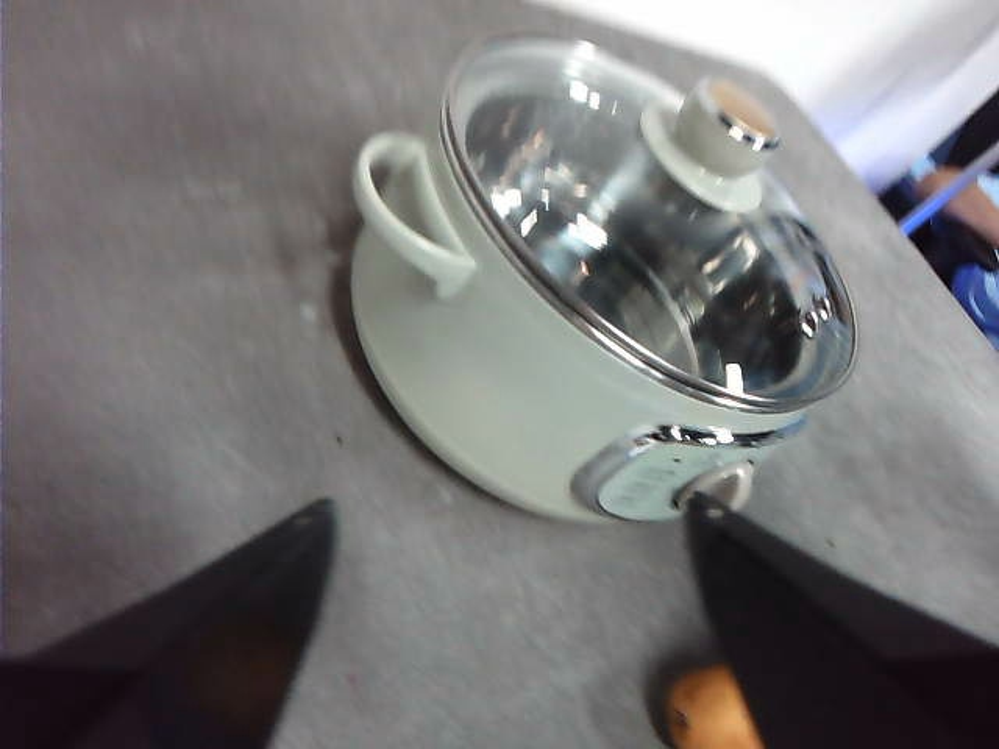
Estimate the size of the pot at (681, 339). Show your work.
Physical size ~ 25.6 cm
Opposite edges: (351, 279), (839, 279)
Size in pixels = 839 - 351 = 488 px
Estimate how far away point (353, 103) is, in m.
0.505
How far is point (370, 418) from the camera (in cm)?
36.5
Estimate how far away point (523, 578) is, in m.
0.357
